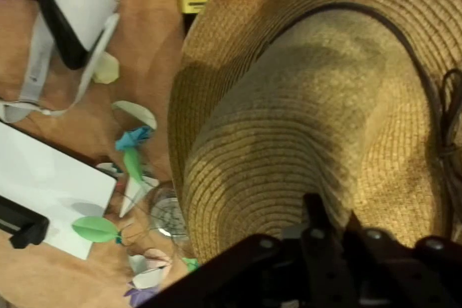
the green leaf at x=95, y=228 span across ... 4 cm
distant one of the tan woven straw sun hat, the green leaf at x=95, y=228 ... The green leaf
